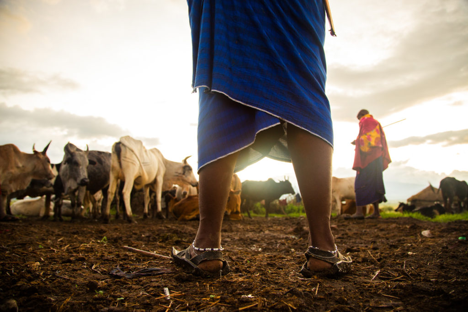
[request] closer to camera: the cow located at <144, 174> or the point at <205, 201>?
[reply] That would be the point at <205, 201>.
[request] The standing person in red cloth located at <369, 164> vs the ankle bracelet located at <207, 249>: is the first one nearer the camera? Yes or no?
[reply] no
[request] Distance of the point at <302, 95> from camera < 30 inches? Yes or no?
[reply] no
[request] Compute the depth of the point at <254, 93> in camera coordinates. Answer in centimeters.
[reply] I'd say 105.0 centimeters.
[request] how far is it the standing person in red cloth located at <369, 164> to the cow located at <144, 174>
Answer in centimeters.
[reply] About 317.9 centimeters.
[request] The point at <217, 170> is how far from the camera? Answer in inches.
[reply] Maybe 42.6 inches.
